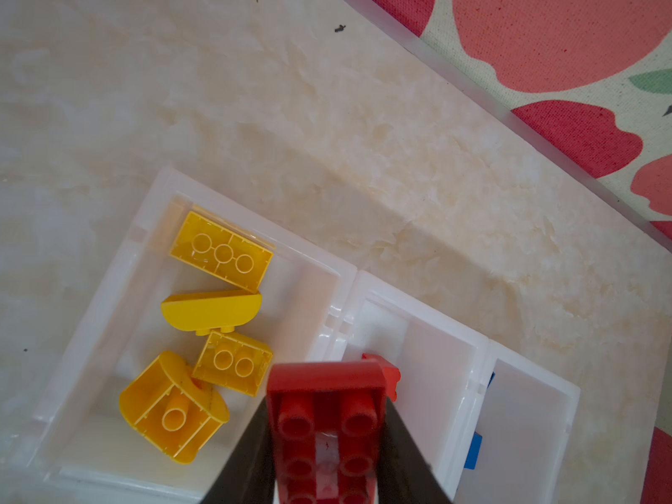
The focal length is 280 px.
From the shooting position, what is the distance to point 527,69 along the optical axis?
0.311m

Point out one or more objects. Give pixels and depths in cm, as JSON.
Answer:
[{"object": "red brick", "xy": [322, 386], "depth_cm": 7.1}, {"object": "yellow bin", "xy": [303, 296], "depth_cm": 21.7}]

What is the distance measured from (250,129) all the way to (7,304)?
0.644 ft

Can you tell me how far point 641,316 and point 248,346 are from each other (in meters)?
0.568

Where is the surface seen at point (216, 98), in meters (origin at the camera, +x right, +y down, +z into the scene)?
(-0.095, -0.114, 0.218)

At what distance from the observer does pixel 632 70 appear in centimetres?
28.0

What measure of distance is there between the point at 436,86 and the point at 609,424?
0.487 meters

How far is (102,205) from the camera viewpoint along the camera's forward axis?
0.629ft

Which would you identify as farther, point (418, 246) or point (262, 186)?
point (418, 246)

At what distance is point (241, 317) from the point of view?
0.196 meters

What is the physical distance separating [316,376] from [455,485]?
20.4 cm

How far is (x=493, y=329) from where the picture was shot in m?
0.329

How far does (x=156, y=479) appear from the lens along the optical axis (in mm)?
170

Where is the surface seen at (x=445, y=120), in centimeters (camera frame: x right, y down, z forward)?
(11.5, -13.0, 30.1)

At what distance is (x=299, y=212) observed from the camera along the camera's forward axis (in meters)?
0.244

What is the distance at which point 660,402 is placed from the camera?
46.7cm

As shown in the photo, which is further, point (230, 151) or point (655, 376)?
point (655, 376)

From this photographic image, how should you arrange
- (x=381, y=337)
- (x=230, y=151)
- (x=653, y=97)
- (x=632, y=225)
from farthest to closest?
(x=632, y=225), (x=653, y=97), (x=381, y=337), (x=230, y=151)
